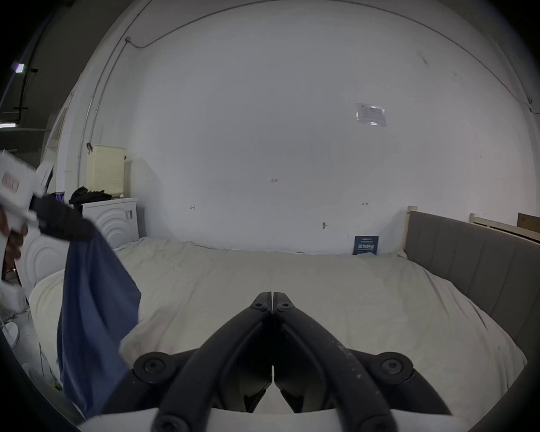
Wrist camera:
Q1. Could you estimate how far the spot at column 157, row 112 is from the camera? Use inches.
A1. ~49.6 in

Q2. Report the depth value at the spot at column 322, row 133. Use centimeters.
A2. ~102.8 cm

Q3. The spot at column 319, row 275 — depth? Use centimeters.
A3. ~74.9 cm

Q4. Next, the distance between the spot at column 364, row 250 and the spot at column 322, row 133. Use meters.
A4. ~0.850 m

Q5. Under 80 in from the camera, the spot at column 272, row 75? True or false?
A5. true

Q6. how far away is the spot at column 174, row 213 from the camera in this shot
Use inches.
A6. ~52.1 in

